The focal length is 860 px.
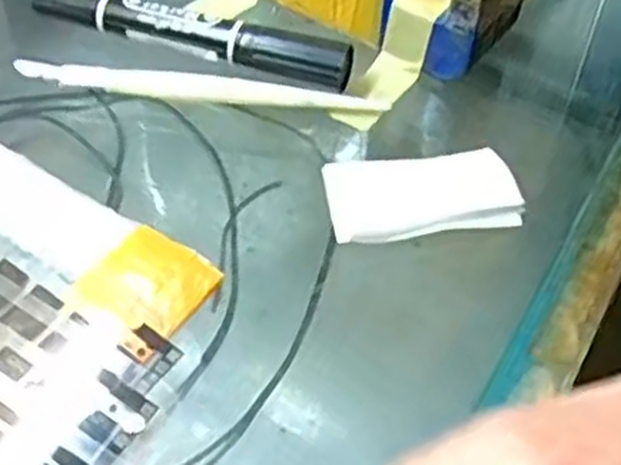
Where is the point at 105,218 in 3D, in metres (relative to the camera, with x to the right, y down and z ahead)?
(-0.072, -0.005, 0.306)

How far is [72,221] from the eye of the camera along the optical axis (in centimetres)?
30.3

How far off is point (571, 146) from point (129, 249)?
1.276 ft

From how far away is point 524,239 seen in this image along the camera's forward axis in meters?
0.548

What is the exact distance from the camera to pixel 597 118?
0.596m

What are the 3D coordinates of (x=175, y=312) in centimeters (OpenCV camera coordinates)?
(-4.3, 2.5, 27.8)

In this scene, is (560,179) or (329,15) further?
(560,179)

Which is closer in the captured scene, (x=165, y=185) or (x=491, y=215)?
(x=491, y=215)

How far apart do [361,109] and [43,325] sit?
149 mm

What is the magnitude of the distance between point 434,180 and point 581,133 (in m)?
0.310

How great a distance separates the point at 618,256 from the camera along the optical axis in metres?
0.311

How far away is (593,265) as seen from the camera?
30.8cm

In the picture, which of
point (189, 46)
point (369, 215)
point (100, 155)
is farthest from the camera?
point (100, 155)

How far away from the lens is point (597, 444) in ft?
0.703

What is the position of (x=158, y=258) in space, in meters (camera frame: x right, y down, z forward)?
(-0.051, 0.008, 0.291)

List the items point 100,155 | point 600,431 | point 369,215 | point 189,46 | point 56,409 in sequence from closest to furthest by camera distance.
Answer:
point 600,431
point 56,409
point 369,215
point 189,46
point 100,155

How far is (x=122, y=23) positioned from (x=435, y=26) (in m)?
0.132

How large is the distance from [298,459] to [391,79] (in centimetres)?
19.9

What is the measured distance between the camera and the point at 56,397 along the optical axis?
0.851ft

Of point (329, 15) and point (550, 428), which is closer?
point (550, 428)

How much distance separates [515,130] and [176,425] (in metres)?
0.306

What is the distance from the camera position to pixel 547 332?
29.1 centimetres

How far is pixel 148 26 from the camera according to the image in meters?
0.360
